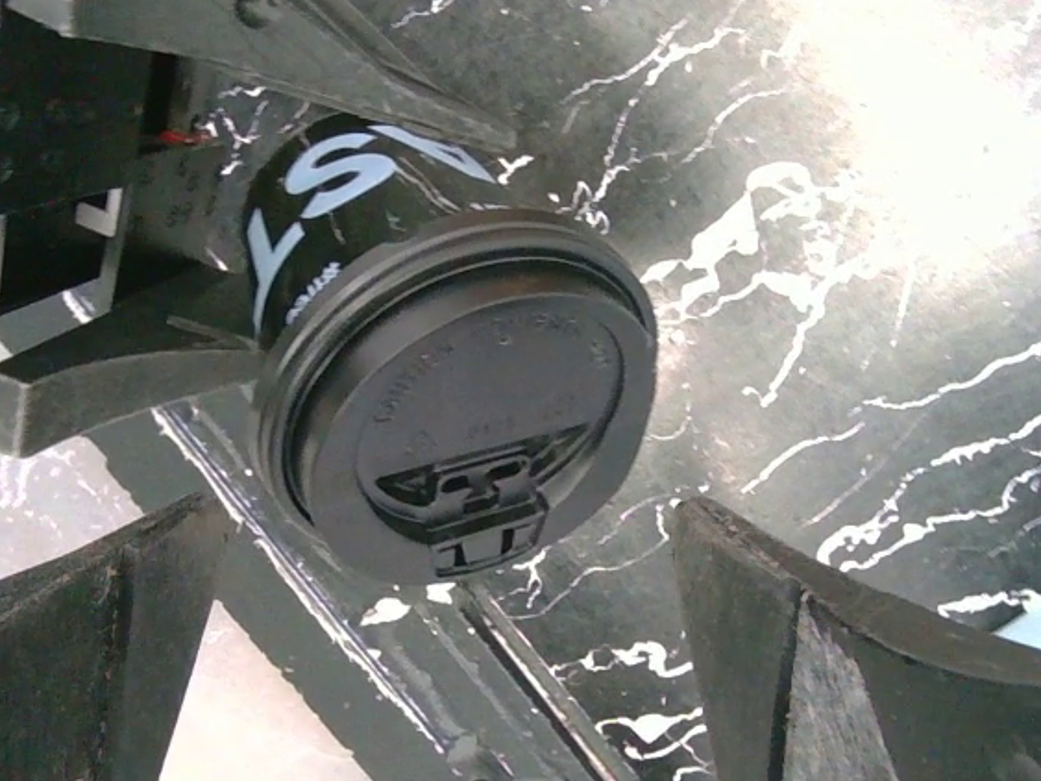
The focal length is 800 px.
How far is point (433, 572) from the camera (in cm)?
18.2
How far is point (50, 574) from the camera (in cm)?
10.1
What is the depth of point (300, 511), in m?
0.160
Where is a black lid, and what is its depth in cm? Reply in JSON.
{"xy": [457, 380], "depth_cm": 15.2}
